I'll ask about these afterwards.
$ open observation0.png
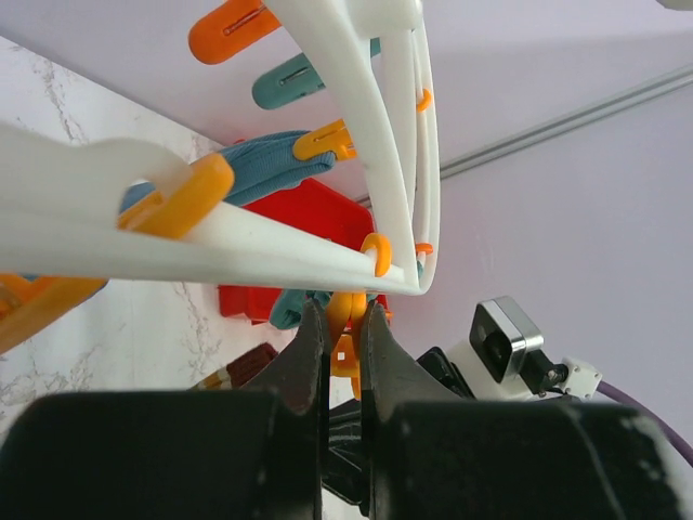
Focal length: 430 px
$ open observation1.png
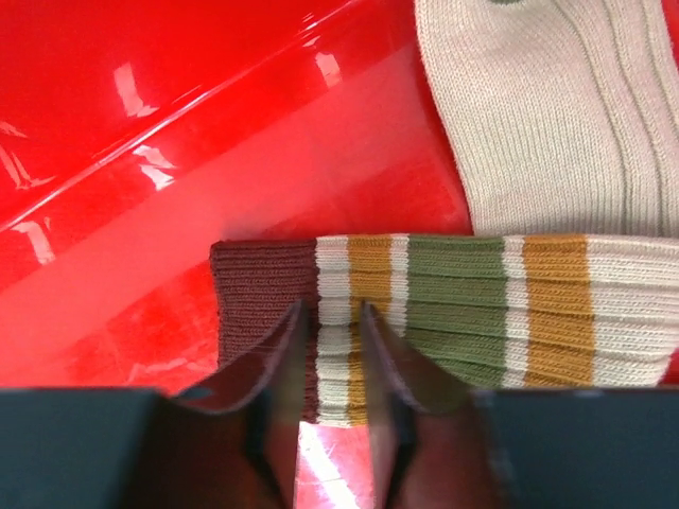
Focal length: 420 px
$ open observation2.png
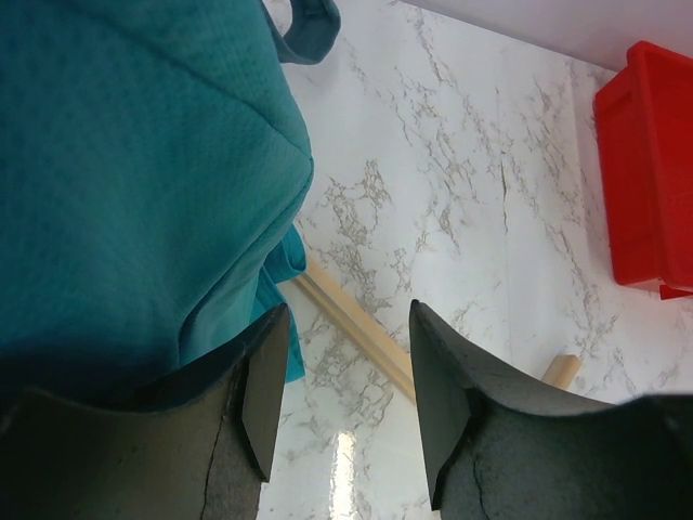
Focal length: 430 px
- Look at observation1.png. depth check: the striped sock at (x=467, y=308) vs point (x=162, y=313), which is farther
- point (x=162, y=313)
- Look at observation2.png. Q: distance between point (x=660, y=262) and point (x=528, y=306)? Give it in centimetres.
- 13cm
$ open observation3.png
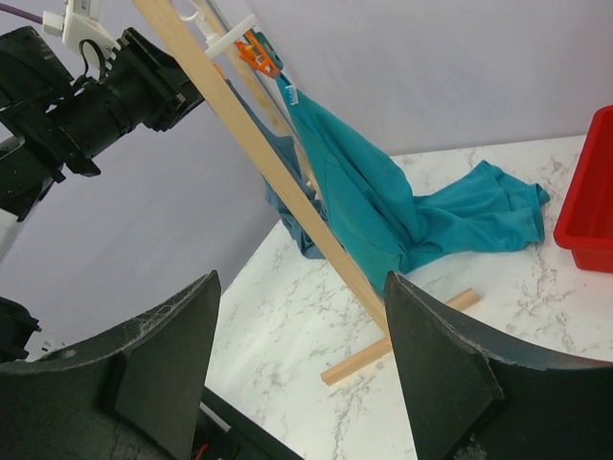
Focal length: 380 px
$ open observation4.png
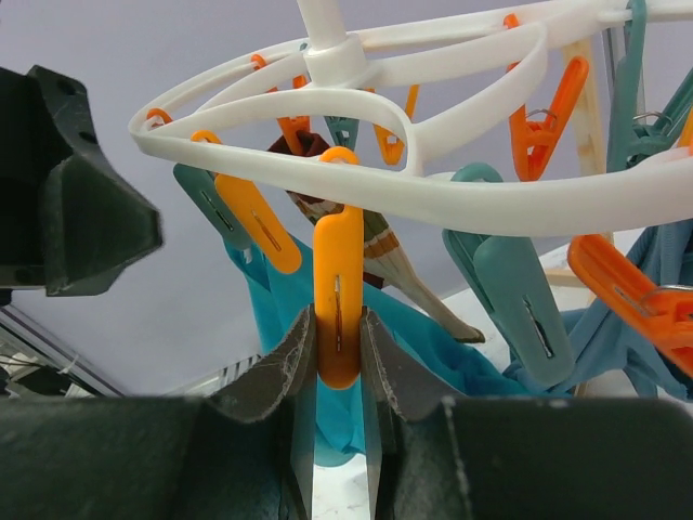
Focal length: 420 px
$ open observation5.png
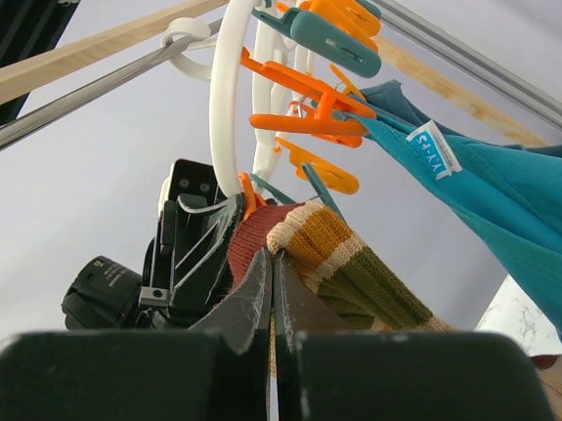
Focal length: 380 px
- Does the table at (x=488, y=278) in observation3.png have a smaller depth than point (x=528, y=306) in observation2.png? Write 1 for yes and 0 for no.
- 0
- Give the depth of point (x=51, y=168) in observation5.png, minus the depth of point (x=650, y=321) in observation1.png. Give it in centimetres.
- 62cm
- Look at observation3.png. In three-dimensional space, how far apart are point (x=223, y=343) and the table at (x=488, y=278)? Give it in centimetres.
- 55cm
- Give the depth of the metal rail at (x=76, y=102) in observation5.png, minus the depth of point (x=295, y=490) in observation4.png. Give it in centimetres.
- 16cm
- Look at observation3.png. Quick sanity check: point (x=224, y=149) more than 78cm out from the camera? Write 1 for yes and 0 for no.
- 1
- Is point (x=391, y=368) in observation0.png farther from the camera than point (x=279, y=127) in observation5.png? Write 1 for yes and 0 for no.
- 0
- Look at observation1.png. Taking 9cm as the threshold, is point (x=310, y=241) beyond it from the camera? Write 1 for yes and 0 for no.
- 1
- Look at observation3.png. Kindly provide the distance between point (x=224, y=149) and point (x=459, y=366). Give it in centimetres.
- 99cm
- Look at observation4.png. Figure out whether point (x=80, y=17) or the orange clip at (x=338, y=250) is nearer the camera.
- the orange clip at (x=338, y=250)
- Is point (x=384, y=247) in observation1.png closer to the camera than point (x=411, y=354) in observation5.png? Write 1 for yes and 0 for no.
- 0
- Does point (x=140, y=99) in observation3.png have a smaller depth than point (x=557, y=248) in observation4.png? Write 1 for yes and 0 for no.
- 1
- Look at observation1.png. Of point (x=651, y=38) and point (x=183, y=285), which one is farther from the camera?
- point (x=183, y=285)
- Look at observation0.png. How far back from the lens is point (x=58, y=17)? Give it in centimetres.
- 48cm
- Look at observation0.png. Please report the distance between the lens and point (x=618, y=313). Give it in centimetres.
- 76cm
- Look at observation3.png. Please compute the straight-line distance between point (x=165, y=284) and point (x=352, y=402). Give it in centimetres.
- 57cm
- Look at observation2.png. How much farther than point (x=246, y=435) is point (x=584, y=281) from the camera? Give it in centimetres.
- 37cm
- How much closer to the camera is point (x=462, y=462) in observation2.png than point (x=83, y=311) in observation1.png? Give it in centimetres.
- 9cm
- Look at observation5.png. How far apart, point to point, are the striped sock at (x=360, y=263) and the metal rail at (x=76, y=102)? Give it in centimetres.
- 20cm
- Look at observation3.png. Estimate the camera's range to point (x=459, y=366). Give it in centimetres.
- 8cm
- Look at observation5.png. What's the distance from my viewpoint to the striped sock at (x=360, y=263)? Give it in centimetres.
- 13cm
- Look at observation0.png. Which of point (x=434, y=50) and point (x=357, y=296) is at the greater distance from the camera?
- point (x=434, y=50)
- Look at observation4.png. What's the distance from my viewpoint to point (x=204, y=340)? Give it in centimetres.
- 81cm
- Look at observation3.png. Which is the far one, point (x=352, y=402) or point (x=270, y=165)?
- point (x=352, y=402)
